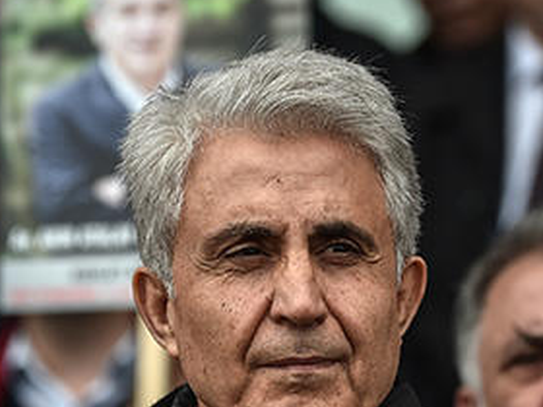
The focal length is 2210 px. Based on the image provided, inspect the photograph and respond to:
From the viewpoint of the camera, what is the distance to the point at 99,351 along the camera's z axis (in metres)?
6.69

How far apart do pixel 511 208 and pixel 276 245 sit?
10.2ft

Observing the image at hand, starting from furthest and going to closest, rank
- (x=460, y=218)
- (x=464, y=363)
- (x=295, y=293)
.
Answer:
(x=460, y=218) > (x=464, y=363) > (x=295, y=293)

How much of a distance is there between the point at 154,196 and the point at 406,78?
3.20 metres

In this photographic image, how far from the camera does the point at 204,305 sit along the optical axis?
3.99 m

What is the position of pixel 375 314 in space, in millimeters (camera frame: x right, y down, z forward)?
(186, 200, 3958)

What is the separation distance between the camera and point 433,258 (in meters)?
6.81

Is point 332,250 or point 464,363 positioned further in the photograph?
point 464,363

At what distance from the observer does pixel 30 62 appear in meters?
6.55

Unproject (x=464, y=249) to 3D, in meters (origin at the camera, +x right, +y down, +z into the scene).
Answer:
(0.59, 0.14, 6.80)

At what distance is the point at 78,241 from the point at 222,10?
2.57 feet

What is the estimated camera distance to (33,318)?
677cm

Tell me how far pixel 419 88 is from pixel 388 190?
10.3 feet

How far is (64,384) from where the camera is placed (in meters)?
6.62

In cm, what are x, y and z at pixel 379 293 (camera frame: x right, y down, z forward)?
(19, 16, 398)

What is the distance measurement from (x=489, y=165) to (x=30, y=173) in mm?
1501

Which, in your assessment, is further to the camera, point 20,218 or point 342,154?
point 20,218

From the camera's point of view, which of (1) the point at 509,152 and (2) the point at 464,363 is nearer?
(2) the point at 464,363

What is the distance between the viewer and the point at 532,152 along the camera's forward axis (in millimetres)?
7088

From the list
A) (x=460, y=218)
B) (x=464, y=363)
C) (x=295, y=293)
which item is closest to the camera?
(x=295, y=293)

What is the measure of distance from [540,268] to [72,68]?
5.35 ft

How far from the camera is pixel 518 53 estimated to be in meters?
7.29

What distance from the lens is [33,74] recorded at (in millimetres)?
6534
